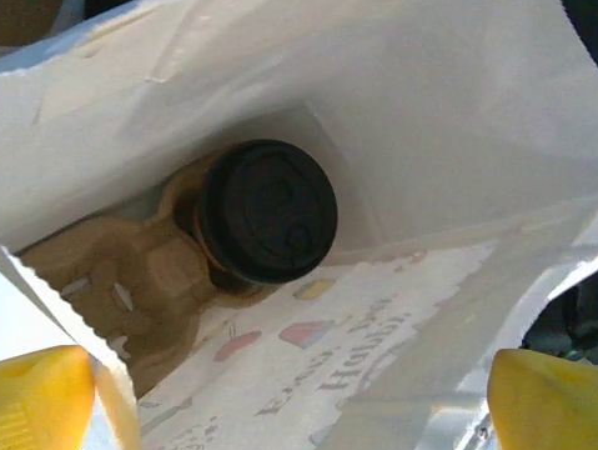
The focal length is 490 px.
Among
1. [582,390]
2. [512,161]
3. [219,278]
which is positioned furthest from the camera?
[219,278]

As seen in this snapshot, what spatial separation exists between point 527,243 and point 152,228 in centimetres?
21.5

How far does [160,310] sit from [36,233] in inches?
3.53

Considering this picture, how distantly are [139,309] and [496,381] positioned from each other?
263 millimetres

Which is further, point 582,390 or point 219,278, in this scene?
point 219,278

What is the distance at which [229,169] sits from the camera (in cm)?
27.0

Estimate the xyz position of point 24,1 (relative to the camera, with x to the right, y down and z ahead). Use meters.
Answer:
(-0.157, -0.127, 0.263)

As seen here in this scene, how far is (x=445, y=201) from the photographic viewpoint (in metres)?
0.26

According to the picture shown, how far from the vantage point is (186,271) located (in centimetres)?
31.2

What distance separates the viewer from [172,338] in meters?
0.31

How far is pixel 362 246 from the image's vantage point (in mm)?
307

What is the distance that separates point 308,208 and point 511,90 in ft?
0.41

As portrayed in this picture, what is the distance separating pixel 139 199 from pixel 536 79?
0.791 feet

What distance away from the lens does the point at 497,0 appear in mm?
191

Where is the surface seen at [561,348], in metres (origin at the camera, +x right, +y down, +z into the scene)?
(0.244, 0.114, 0.466)

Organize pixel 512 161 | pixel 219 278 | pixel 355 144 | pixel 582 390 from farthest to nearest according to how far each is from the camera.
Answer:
pixel 219 278, pixel 355 144, pixel 512 161, pixel 582 390

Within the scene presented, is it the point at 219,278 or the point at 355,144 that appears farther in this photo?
the point at 219,278

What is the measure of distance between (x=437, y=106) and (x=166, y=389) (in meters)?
0.21

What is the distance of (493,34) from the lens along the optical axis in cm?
20.1

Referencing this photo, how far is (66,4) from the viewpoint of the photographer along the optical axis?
0.35 m

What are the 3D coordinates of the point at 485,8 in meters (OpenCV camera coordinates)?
(0.076, -0.089, 0.195)

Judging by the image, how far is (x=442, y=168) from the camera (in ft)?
0.82
